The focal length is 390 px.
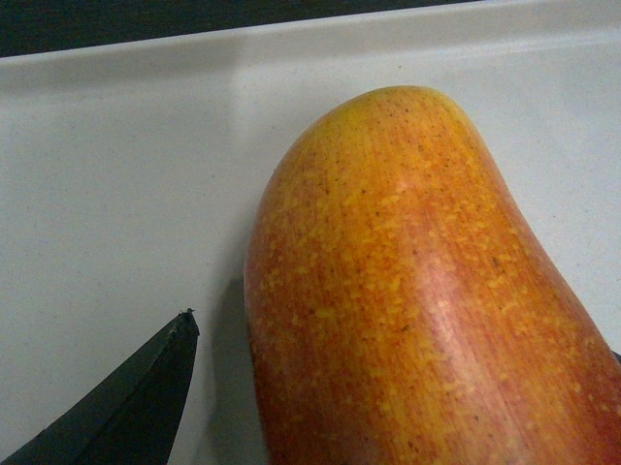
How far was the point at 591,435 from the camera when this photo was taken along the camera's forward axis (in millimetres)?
55

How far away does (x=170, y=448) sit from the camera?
8.6 centimetres

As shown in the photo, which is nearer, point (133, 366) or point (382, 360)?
point (382, 360)

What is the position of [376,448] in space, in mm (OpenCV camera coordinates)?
(8, 30, 55)

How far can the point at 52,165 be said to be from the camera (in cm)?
12.5

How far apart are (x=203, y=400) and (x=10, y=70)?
0.402 ft

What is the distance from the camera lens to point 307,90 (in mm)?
126

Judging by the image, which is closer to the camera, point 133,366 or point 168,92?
point 133,366

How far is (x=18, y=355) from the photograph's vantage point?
4.29 inches

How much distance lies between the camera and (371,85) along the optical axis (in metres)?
0.12

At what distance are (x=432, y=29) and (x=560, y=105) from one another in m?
0.05

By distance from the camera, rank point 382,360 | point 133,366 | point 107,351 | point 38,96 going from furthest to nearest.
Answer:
point 38,96 > point 107,351 > point 133,366 > point 382,360

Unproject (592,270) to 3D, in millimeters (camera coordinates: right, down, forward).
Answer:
(76, 8, 108)

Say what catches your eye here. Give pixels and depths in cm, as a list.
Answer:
- mango [408, 292]: 5.7 cm
- tray [117, 194]: 12.1 cm

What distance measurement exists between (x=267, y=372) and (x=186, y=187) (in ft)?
0.24

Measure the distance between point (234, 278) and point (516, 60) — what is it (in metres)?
0.11

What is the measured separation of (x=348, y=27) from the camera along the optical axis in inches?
4.84

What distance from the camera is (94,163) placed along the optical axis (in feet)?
0.41
